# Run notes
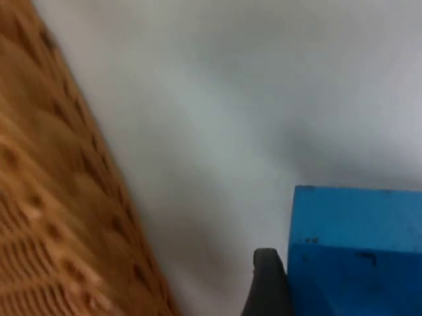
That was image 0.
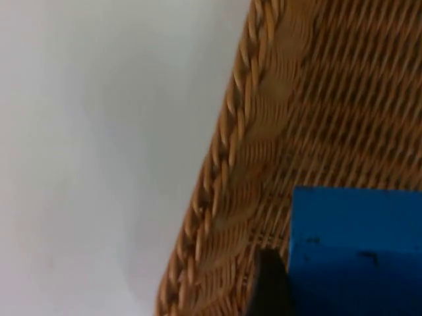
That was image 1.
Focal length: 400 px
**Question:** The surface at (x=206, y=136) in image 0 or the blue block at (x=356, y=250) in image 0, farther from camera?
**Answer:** It would be the surface at (x=206, y=136) in image 0.

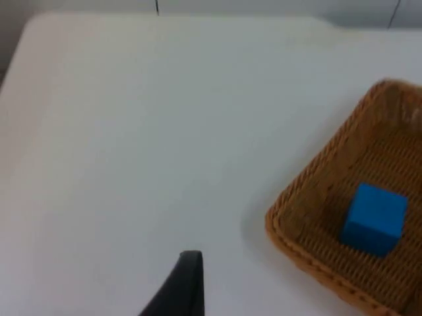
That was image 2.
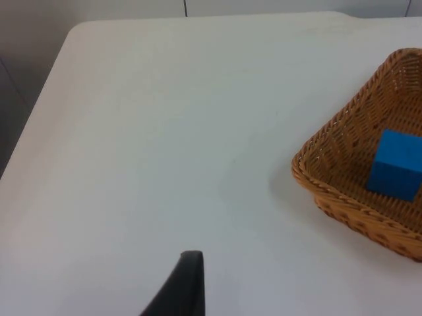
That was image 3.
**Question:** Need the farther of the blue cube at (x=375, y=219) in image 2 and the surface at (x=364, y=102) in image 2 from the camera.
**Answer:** The surface at (x=364, y=102) in image 2 is the more distant one.

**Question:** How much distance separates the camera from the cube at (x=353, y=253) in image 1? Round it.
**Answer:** The depth is 4 inches.

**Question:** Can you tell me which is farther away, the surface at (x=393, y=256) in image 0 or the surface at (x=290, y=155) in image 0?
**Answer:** The surface at (x=290, y=155) in image 0.

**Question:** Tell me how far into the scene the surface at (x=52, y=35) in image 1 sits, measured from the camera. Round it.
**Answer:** 11 inches, roughly.

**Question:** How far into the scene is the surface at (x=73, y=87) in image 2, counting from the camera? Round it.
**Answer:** 24 inches.

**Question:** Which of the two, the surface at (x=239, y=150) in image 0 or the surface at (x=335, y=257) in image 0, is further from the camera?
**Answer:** The surface at (x=239, y=150) in image 0 is farther.

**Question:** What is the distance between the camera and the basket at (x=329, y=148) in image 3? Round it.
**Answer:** 18 inches or so.

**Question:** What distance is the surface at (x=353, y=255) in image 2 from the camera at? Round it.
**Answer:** Roughly 17 inches.

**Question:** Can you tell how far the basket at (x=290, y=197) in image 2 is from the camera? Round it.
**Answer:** Estimated at 17 inches.

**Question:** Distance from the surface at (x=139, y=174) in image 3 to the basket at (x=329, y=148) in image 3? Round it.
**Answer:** That's roughly 9 inches.

